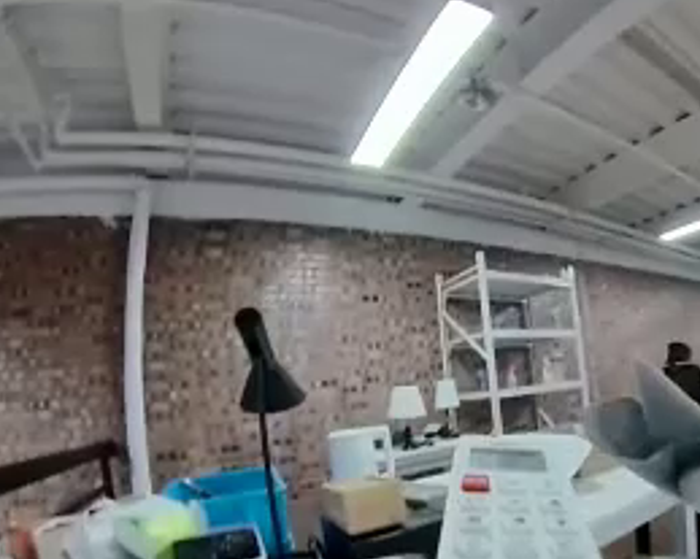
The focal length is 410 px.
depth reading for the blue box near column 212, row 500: 81 cm.
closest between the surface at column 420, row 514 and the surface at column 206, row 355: The surface at column 420, row 514.
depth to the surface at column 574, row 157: 301 cm.
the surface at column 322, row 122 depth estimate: 286 cm.
